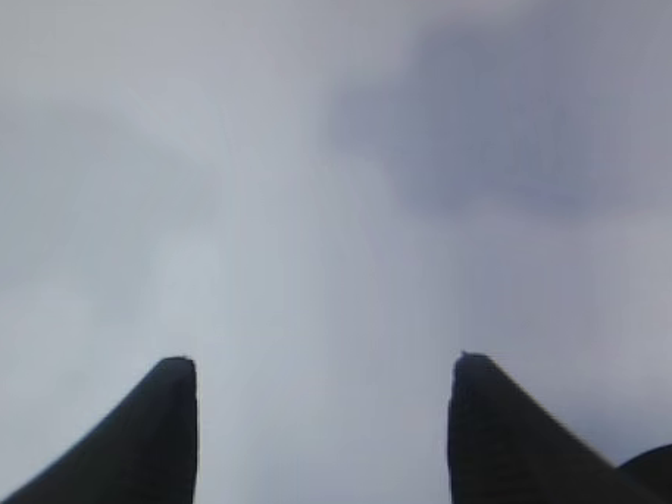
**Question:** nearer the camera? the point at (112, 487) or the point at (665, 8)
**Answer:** point at (112, 487)

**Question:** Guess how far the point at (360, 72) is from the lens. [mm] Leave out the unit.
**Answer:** 246

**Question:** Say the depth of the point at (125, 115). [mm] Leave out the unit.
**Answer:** 245

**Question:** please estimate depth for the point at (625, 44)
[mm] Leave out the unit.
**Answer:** 248

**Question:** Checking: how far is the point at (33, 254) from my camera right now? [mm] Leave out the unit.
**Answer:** 249

